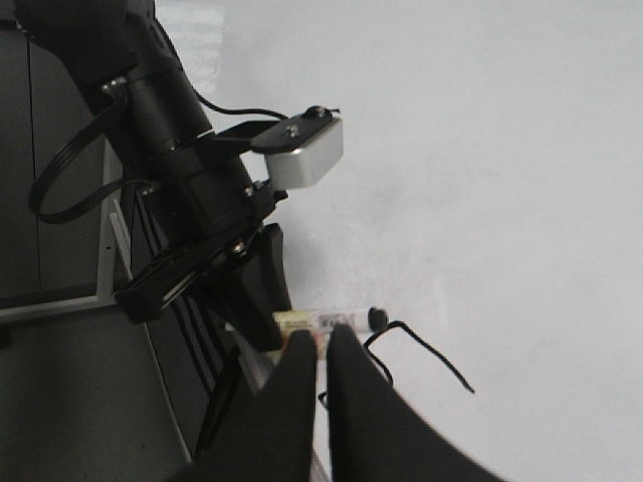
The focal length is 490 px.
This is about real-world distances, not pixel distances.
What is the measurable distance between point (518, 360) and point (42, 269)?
1166mm

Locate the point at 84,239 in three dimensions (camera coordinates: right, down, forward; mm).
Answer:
(-544, 21, 1119)

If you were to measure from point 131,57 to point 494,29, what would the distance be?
1.056 ft

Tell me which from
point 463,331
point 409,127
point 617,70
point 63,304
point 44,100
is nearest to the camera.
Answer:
point 463,331

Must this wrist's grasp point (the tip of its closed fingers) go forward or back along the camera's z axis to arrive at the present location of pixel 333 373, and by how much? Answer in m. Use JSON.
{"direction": "back", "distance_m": 0.018}

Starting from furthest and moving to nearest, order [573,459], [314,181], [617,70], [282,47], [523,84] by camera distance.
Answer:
1. [282,47]
2. [523,84]
3. [617,70]
4. [573,459]
5. [314,181]

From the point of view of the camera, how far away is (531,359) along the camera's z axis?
0.32m

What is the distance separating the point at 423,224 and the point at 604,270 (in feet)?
0.42

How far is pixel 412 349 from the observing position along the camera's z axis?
35.2cm

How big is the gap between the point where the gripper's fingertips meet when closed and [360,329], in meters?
0.17

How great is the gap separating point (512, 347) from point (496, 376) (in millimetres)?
21

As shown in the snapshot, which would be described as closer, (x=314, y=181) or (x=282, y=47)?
(x=314, y=181)

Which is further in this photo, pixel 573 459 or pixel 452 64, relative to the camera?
pixel 452 64

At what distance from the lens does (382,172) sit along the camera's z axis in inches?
16.90

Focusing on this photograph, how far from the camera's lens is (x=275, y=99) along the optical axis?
20.82 inches

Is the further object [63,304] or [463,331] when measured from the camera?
[63,304]

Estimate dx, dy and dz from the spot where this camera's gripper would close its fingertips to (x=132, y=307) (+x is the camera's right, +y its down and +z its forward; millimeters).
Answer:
(-96, 6, 127)

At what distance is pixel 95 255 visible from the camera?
3.829 feet

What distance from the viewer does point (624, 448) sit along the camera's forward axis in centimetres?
27.6

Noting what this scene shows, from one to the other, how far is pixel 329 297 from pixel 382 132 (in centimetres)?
16.0

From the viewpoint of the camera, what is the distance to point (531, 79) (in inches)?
15.83

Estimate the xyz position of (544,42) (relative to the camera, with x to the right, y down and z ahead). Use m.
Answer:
(0.181, -0.155, 0.411)

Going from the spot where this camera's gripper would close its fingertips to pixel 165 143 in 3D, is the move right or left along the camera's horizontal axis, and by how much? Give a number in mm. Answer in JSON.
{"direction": "left", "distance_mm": 89}

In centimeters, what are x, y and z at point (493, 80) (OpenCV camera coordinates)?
(14.2, -12.6, 41.8)

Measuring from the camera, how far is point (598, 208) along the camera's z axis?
33.7cm

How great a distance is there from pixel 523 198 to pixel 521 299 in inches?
3.05

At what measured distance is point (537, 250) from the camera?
1.124 ft
